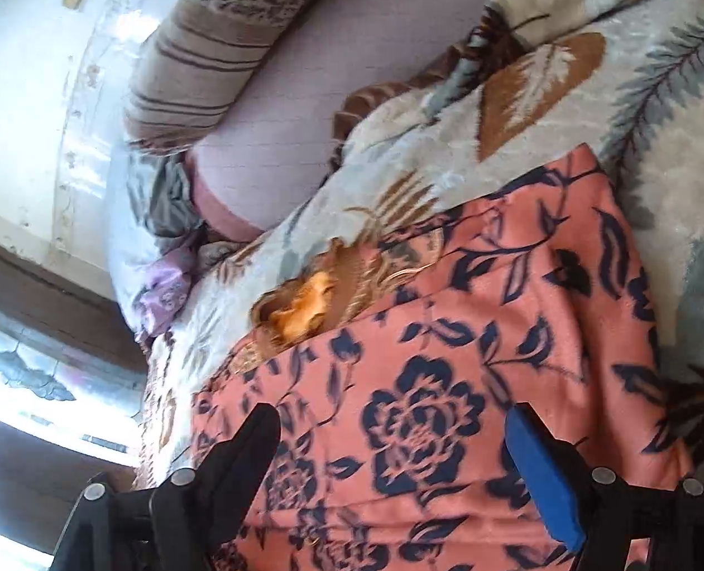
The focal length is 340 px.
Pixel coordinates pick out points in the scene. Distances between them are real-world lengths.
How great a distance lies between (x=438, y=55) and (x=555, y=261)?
27.9 centimetres

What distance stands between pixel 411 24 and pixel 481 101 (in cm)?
13.1

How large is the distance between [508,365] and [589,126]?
16.4 centimetres

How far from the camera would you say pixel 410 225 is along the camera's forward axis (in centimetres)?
23.1

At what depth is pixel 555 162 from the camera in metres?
0.148

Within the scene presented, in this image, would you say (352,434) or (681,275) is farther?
(352,434)

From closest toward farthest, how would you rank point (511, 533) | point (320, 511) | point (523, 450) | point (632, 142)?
1. point (523, 450)
2. point (511, 533)
3. point (632, 142)
4. point (320, 511)

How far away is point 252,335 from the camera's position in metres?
0.359

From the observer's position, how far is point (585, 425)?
10.2cm

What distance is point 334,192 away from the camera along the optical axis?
1.223 ft

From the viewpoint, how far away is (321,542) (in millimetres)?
187

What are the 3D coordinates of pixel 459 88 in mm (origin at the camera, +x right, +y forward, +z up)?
(93, 266, 184)

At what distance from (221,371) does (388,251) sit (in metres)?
0.285

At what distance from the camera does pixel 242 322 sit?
0.434 metres

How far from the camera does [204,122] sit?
1.278 ft

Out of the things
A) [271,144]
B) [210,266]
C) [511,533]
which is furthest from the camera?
[210,266]

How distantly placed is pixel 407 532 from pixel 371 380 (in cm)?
9.1

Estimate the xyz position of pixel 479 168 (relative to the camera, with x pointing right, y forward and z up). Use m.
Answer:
(0.090, 0.225, 0.086)

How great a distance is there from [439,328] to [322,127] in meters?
0.316

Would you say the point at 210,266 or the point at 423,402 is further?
the point at 210,266

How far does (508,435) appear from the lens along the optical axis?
0.096m

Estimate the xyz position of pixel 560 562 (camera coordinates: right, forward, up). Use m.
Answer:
(0.083, 0.086, -0.114)
